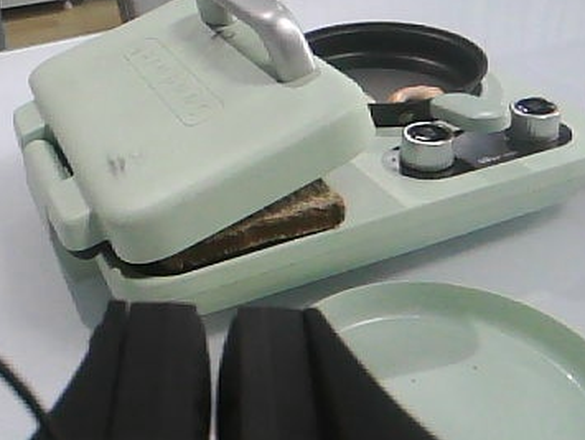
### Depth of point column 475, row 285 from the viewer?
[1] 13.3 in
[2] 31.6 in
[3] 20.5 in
[3] 20.5 in

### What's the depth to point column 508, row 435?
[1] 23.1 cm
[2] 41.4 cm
[2] 41.4 cm

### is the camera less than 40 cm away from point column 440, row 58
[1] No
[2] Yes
[1] No

